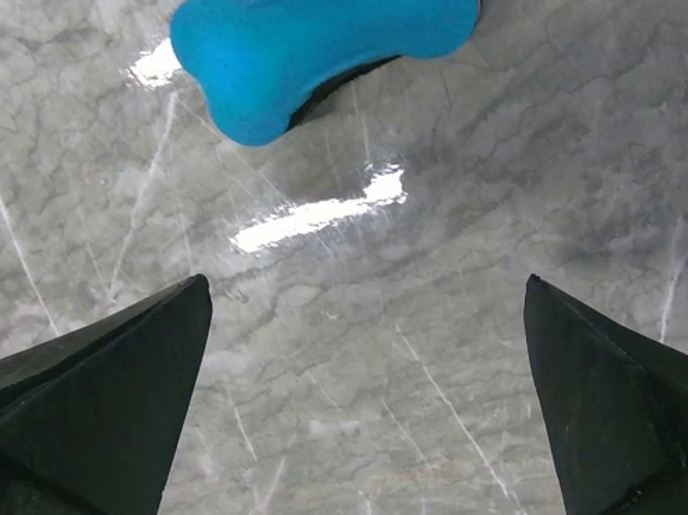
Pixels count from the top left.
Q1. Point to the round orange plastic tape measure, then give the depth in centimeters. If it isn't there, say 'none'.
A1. none

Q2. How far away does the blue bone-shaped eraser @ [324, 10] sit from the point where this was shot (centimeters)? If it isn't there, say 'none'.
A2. 11.9

